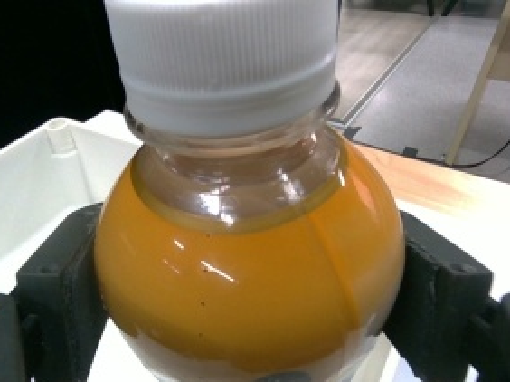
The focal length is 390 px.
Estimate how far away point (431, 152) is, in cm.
152.8
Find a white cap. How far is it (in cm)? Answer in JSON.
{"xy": [226, 60], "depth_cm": 5.4}
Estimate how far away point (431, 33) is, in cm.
238.5
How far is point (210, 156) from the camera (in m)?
0.064
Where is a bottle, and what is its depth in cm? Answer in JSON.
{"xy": [250, 238], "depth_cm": 6.4}
